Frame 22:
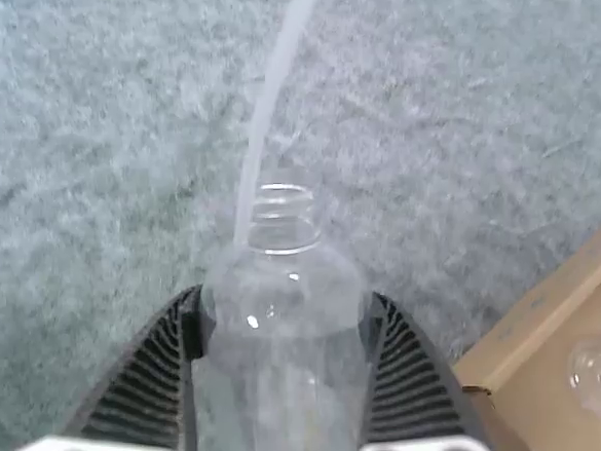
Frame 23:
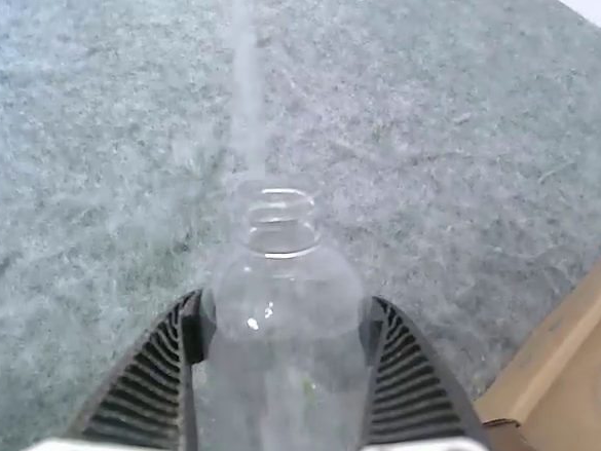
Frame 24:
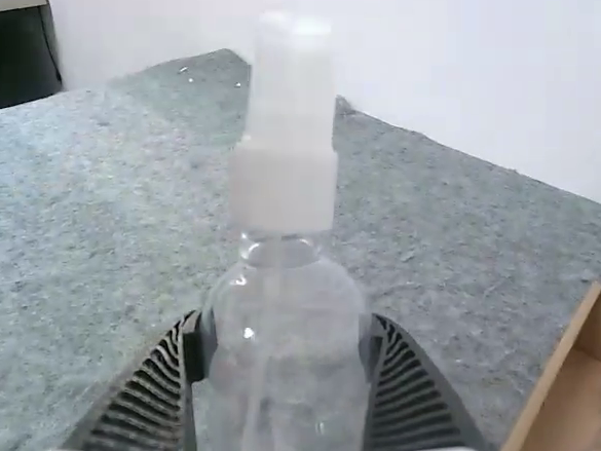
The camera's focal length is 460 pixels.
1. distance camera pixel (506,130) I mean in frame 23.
Around 0.291 m.
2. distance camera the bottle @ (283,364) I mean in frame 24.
Depth: 0.123 m.
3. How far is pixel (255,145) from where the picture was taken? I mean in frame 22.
0.250 m, roughly.
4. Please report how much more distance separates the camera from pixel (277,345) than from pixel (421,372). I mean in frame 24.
The gap is 0.020 m.
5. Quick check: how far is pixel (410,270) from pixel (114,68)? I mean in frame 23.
Roughly 0.210 m in a straight line.
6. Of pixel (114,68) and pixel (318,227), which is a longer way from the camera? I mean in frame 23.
Pixel (114,68), by depth.
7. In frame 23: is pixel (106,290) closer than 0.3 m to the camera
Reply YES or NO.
YES.
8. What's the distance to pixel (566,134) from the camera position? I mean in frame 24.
Close to 0.499 m.
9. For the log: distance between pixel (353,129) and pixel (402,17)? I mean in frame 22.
0.096 m
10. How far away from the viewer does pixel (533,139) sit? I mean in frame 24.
About 0.526 m from the camera.
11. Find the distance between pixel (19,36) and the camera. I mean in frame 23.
It's 0.288 m away.
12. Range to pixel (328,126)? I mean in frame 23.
The depth is 0.276 m.
